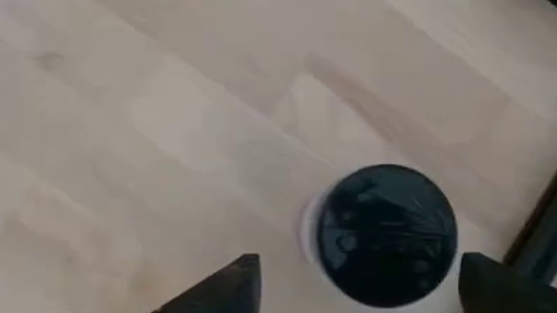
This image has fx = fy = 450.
Comparing how far the point at (247, 205) and the black cap at pixel (386, 237) are from the camera, the nearer is the black cap at pixel (386, 237).
The point at (355, 61) is at a depth of 26.1 centimetres.
The scene depth at the point at (181, 192) is 24.7 centimetres.
The distance from the camera to the point at (534, 22) is 26.8 centimetres.
